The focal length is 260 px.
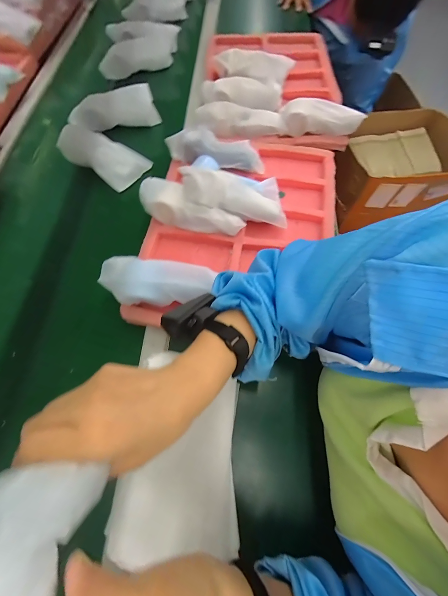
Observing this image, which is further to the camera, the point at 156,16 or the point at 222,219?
the point at 156,16

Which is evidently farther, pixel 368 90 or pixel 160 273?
pixel 368 90

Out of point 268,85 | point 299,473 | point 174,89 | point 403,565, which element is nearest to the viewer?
point 403,565

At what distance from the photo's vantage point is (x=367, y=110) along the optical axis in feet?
3.471

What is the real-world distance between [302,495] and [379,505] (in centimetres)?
18.1

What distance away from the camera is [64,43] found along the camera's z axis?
831mm

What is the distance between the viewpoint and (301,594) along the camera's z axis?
0.226 m

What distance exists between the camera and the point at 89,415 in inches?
6.86

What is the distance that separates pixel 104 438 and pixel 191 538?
0.207 metres

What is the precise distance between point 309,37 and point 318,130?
0.391 m

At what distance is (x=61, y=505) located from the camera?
0.141 metres

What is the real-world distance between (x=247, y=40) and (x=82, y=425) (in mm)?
1015

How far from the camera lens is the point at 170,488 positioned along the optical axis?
1.027ft

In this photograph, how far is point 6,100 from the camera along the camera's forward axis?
630 mm

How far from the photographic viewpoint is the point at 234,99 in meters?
0.586

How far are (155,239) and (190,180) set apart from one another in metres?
0.122

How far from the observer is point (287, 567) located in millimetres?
246

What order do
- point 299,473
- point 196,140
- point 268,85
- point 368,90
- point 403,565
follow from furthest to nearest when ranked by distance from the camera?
point 368,90
point 268,85
point 196,140
point 299,473
point 403,565

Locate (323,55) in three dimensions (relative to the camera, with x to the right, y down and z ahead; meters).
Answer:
(0.272, -0.666, 0.700)

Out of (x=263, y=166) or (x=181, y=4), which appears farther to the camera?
(x=181, y=4)

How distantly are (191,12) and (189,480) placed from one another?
4.494ft

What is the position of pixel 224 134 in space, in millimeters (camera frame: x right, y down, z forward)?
(1, -368, 575)

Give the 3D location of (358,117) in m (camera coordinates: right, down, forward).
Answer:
(0.284, -0.381, 0.538)
